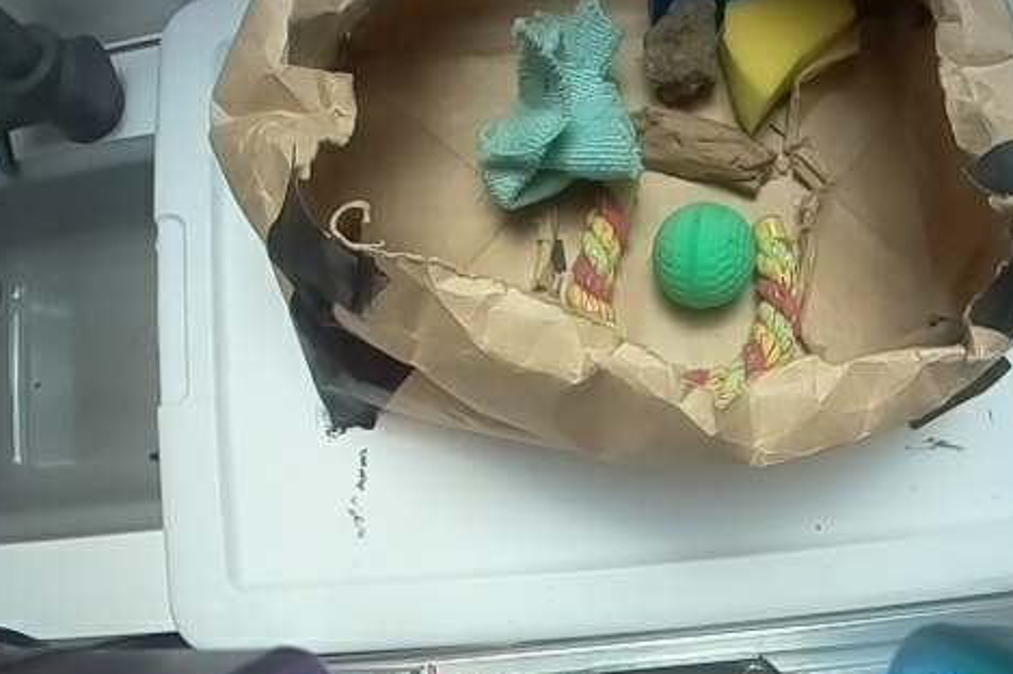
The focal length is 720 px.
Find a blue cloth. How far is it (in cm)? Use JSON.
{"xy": [569, 128], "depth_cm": 26.0}
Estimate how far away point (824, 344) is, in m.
0.288
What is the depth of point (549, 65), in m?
0.251
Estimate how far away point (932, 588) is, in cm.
27.8
